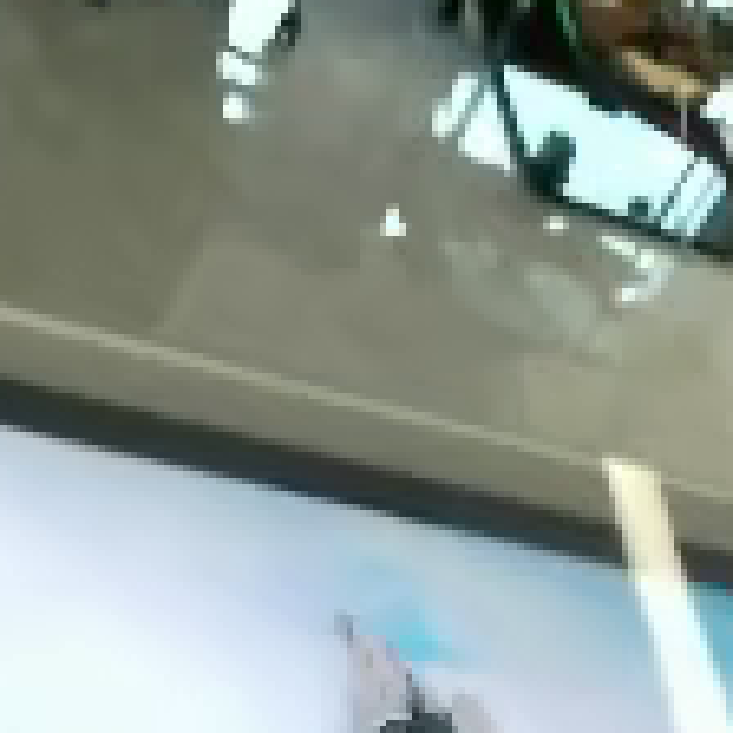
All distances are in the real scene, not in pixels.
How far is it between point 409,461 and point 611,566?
165mm

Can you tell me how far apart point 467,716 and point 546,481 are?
26.6 centimetres

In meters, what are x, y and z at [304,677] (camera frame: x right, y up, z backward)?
(-0.036, -0.180, -0.902)

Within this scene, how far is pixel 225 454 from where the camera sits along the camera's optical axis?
104.1 cm

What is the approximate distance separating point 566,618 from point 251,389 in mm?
265

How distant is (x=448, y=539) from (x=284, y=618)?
0.17 m

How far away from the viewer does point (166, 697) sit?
845 mm

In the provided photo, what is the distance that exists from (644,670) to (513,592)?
10.2cm

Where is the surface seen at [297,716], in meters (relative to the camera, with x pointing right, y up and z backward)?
(-0.039, -0.198, -0.875)

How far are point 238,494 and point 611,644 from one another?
271 mm

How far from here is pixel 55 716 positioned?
80.3 centimetres

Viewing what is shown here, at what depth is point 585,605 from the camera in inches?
42.09

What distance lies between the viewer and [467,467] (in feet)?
3.70

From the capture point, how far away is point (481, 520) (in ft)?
3.60

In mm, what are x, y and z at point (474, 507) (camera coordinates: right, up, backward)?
(76, -99, -1106)

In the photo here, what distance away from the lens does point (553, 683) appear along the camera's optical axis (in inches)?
38.95

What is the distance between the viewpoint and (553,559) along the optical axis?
3.596 ft

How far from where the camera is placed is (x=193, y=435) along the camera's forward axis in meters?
1.04
